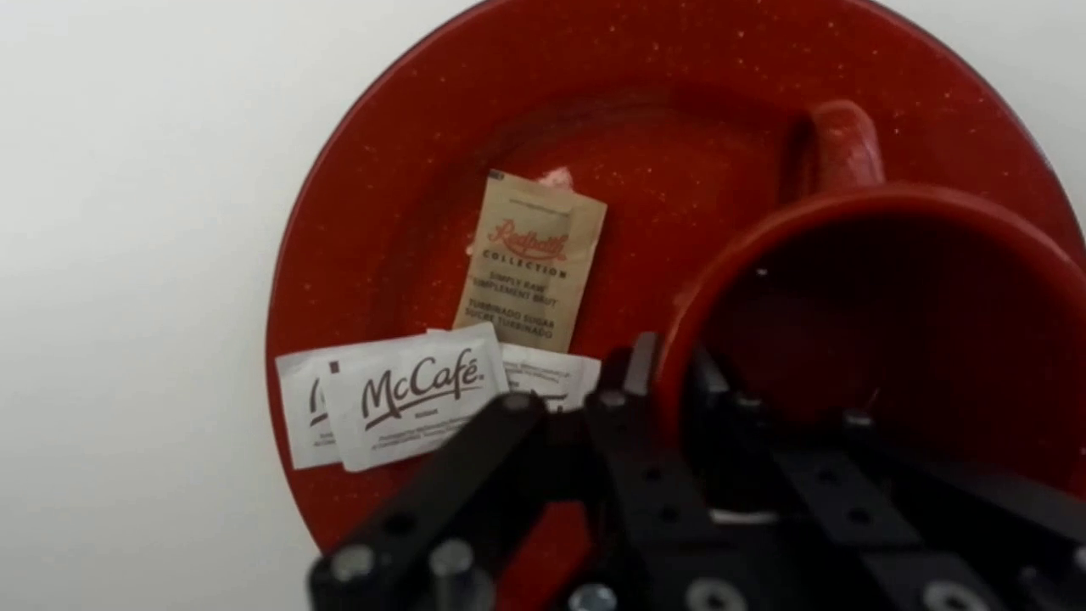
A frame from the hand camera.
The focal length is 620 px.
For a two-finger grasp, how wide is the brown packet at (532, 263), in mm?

44

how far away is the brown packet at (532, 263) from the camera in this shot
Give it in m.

0.220

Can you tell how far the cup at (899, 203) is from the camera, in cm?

12.2

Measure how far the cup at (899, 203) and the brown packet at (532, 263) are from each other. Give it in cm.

12.2

